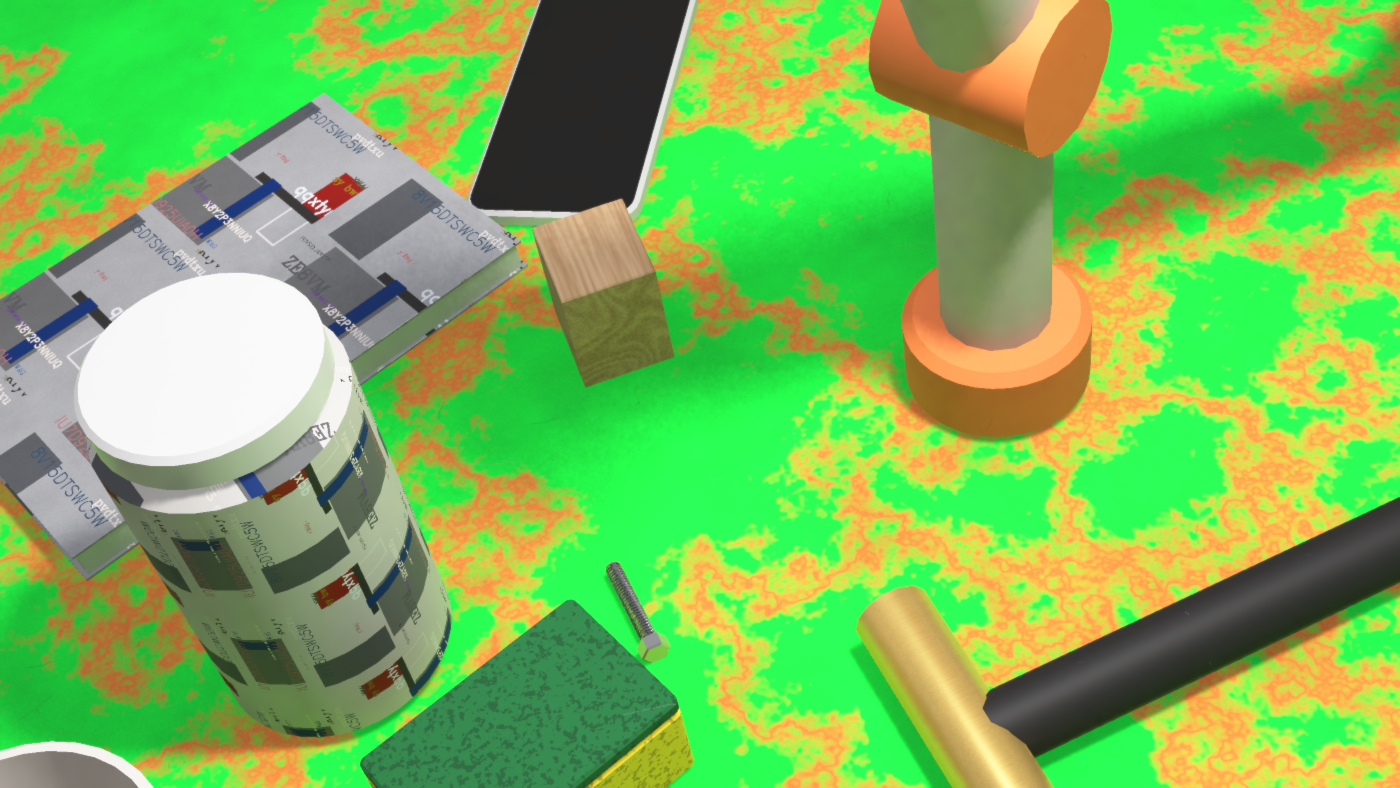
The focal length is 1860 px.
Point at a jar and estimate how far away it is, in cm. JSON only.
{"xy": [266, 500], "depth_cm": 53.6}
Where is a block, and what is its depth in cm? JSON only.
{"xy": [604, 292], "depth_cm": 68.8}
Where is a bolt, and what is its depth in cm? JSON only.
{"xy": [649, 638], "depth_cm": 63.1}
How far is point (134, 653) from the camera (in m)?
0.669
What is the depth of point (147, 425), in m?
0.530
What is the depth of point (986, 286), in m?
0.635
